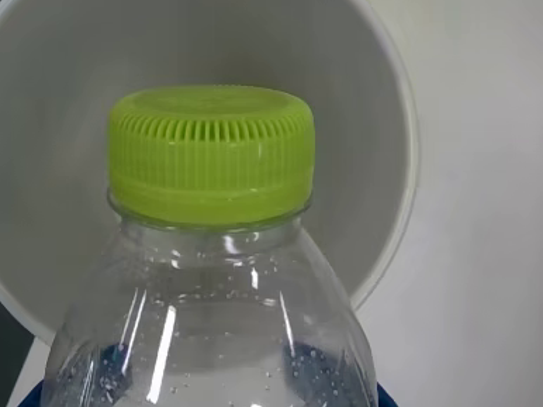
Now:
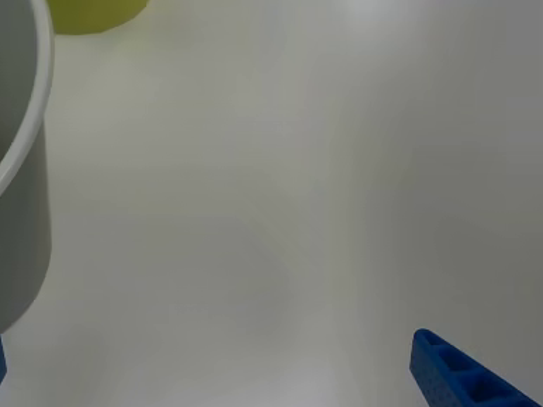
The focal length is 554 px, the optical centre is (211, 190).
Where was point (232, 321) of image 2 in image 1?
[438, 279]
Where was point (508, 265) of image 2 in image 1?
out of view
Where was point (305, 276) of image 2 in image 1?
[512, 248]
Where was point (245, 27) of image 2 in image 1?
out of view
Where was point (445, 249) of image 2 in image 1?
out of view
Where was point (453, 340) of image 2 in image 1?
out of view
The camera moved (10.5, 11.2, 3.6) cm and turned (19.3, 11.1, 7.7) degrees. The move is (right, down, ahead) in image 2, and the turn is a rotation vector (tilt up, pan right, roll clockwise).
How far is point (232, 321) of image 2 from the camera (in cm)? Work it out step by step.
In image 1: (438, 279)
Lens distortion: small
Corrected for the turn = (438, 279) rotated by (-19.3, -11.1, -7.7) degrees = (360, 449)
Parallax in x = 360 - 232 = 128 px
Pixels from centre = 360 - 211 = 149 px
Depth = (focal length × move right - pixels from centre × move ahead) / parallax = (554 × 10.5 - 149 × 3.6) / 128 = (5817 - 536.4) / 128 = 5280.6 / 128 = 41.3 cm
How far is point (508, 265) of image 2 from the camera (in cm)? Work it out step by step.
In image 1: out of view, so can't triangulate
Depth ≈ 46.6 cm
